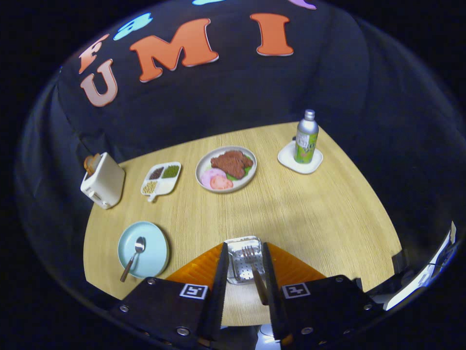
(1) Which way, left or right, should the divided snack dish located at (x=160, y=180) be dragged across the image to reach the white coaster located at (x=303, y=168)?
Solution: Right
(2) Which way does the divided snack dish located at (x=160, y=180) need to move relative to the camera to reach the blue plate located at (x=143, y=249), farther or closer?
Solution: Closer
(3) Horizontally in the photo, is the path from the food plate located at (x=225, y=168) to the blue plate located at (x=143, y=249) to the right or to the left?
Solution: Left
